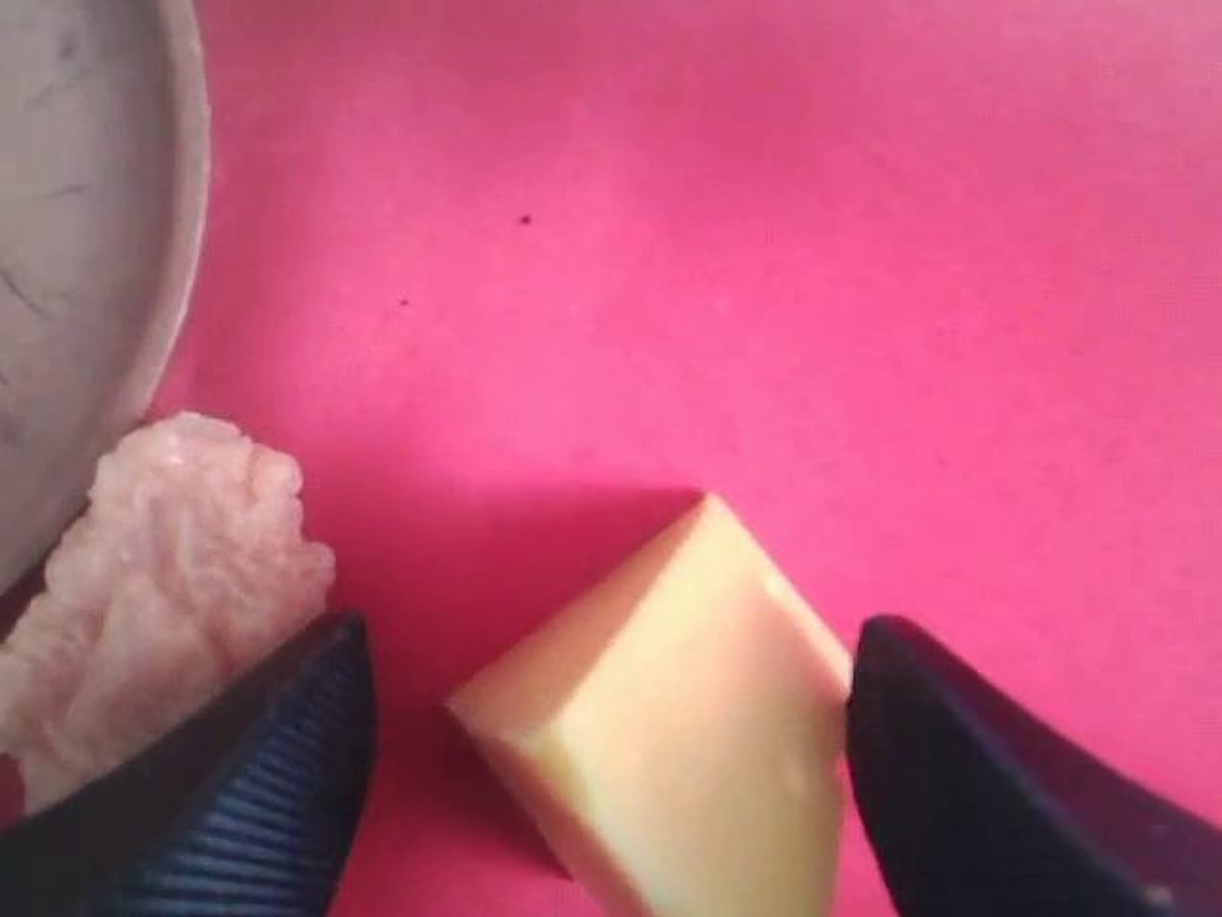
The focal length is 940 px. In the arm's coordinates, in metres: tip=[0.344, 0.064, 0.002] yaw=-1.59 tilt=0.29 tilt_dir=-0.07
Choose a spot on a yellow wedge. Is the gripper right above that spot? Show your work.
Yellow wedge: pixel (669, 736)
Spot straight below the gripper: (619, 686)
Offset right in the image ≈ 0.005 m
Offset up in the image ≈ 0.002 m
Image right, in the arm's axes = (cos(yaw), sin(yaw)) = (cos(-1.59), sin(-1.59)) = (-0.019, -1.000)
Image up, in the arm's axes = (-sin(yaw), cos(yaw)) = (1.000, -0.019)
Move = offset right × image right + offset up × image up = 0.005 × (-0.019, -1.000) + 0.002 × (1.000, -0.019) = (0.002, -0.005) m
Goal = tip + move = (0.344, 0.064) + (0.002, -0.005) = (0.346, 0.059) m
Distance to move = √(0.002² + (-0.005)²) = 0.005 m
Lined up (within 0.02 m)? 0.005 < 0.02, so yes
